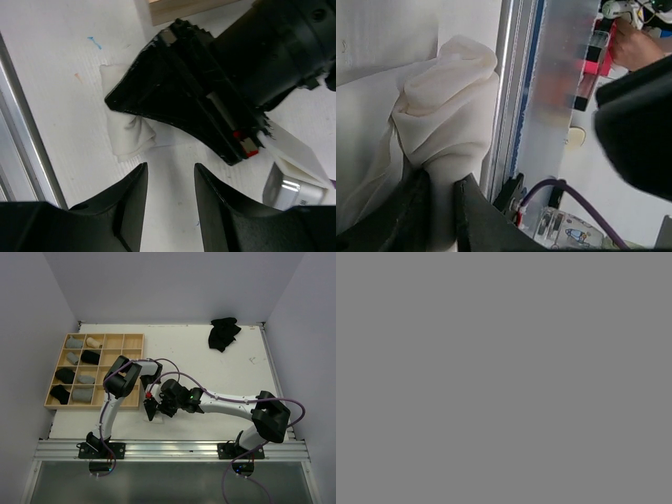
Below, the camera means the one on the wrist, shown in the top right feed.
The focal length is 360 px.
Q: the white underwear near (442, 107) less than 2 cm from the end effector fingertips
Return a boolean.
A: false
